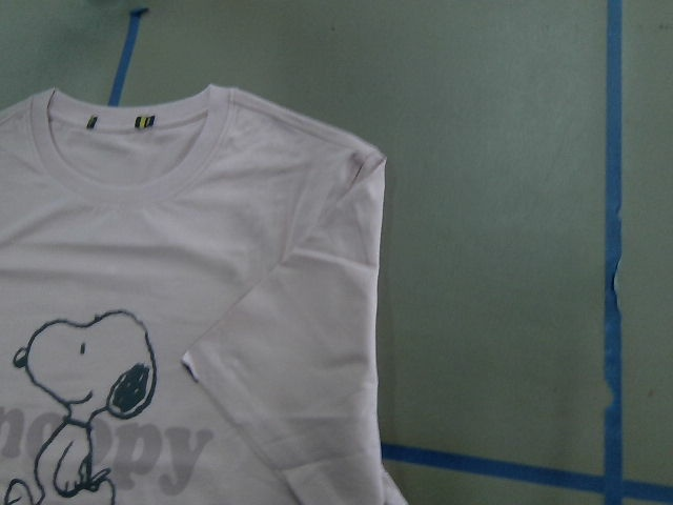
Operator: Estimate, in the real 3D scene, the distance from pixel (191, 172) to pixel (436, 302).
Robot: 21.9 cm
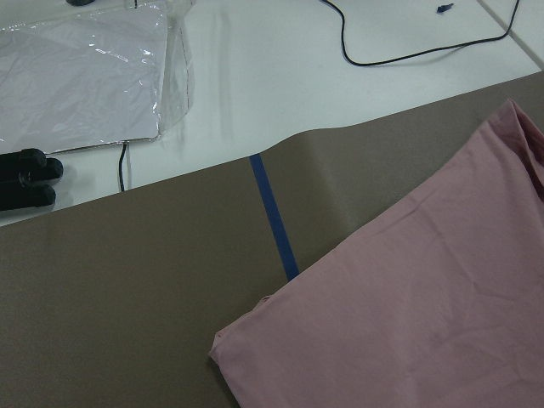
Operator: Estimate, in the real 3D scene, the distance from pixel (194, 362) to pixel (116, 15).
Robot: 60.5 cm
